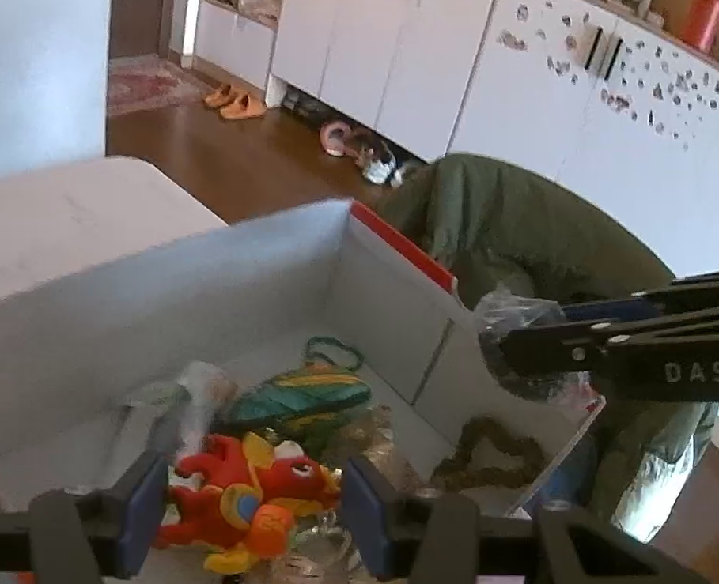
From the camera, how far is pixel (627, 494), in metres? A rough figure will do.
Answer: The depth is 0.59 m.
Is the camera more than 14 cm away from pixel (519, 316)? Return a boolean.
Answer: true
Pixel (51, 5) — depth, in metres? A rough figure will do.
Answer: Maybe 1.00 m.
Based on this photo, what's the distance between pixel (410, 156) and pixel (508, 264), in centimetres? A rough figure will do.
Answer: About 161 cm apart.
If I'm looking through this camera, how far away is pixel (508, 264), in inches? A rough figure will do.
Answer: The camera is 29 in from pixel (508, 264).
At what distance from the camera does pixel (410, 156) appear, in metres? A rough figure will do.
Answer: Maybe 2.26 m.
